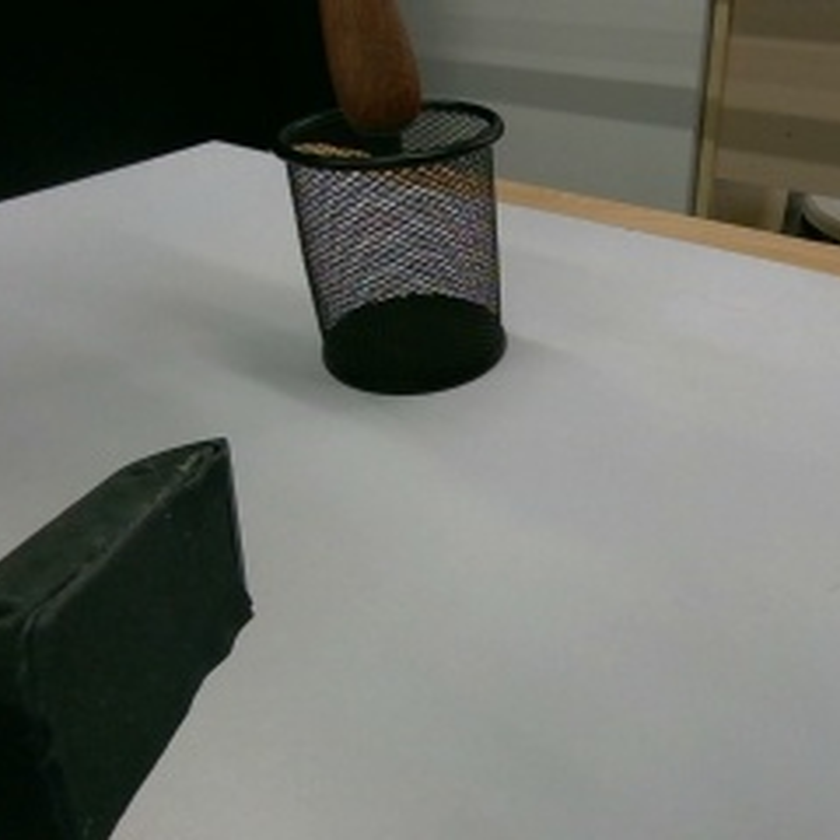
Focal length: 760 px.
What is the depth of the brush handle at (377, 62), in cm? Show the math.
Actual size ≈ 3.5 cm
Edges: (329, 72), (415, 55)
Size in pixels = sqrt((415 - 329)^2 + (72 - 55)^2) = 88 px
Depth = focal length * actual size / size in pixels = 760 * 3.5 / 88 = 30.2 cm
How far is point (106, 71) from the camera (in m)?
1.058
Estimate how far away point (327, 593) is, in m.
0.227
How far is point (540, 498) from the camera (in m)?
0.262
